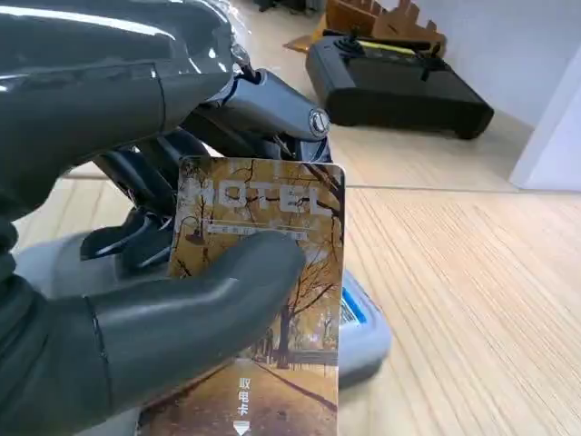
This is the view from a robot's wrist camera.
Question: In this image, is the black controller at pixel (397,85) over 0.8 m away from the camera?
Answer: no

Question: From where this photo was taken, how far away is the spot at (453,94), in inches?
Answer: 14.0 in

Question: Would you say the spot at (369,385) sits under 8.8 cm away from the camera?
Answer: no

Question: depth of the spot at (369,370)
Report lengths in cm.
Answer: 13.9 cm

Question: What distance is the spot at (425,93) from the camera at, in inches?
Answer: 13.6 in

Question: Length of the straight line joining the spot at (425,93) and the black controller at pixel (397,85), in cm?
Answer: 2.6 cm

